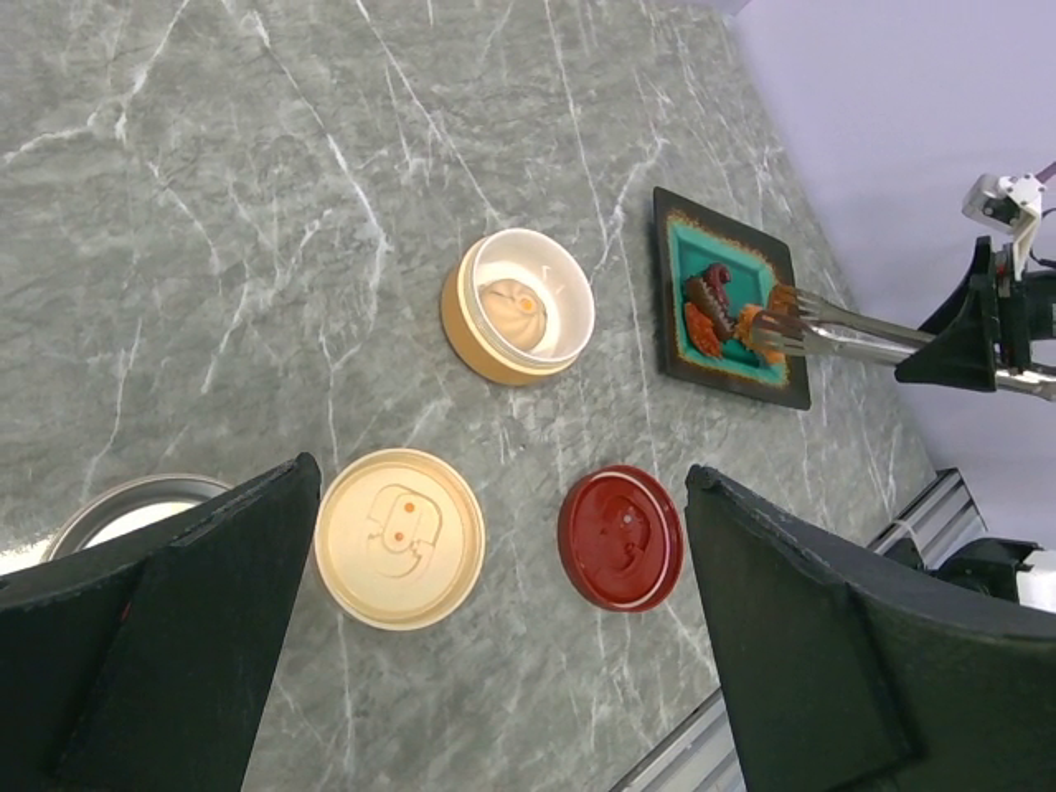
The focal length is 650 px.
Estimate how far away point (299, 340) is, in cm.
43.9
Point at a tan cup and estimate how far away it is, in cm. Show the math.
Position in the image: (518, 254)
Edge pixels: (465, 361), (570, 256)
Size in the image = √((570 − 465)² + (361 − 256)²) = 148 px
Real size ≈ 12.1 cm
Depth = focal length × real size / size in the image = 650 × 12.1 / 148 = 53.1 cm
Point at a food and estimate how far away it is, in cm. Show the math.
Position in the image: (515, 309)
Edge pixels: (488, 284), (542, 337)
Size in the image = √((542 − 488)² + (337 − 284)²) = 76 px
Real size ≈ 5.8 cm
Depth = focal length × real size / size in the image = 650 × 5.8 / 76 = 49.6 cm
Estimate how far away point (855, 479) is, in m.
0.74
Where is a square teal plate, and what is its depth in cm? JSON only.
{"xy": [698, 238], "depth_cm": 68.3}
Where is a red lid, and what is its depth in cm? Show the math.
Position in the image: (621, 543)
Edge pixels: (607, 467), (633, 611)
Size in the image = √((633 − 607)² + (611 − 467)²) = 146 px
Real size ≈ 11.6 cm
Depth = focal length × real size / size in the image = 650 × 11.6 / 146 = 51.6 cm
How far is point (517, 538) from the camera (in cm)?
48.5
